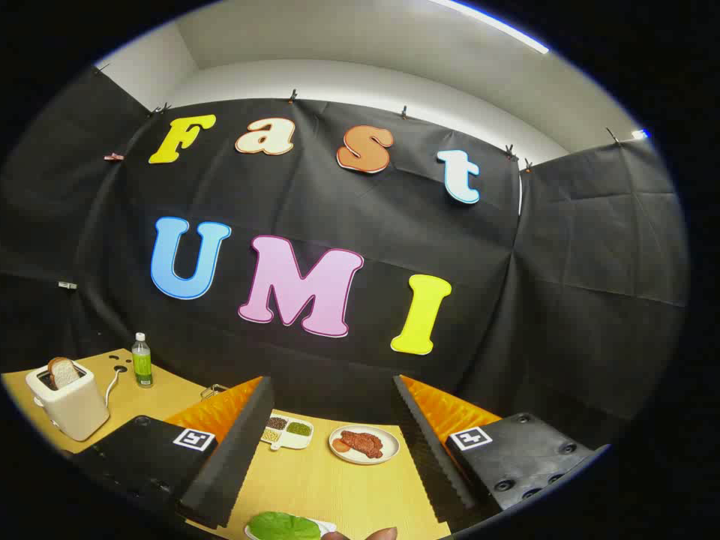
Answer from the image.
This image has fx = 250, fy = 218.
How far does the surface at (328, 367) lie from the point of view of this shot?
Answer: 72 cm
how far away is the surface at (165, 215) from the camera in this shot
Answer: 68 cm
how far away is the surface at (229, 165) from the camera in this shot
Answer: 72 cm
